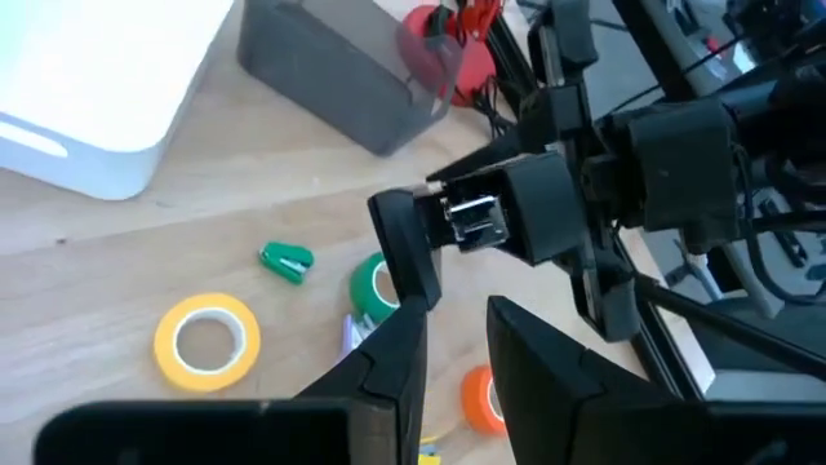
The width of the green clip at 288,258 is 2.4 cm.
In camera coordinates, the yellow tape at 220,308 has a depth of 27.5 cm.
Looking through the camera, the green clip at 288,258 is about 32.4 cm away.
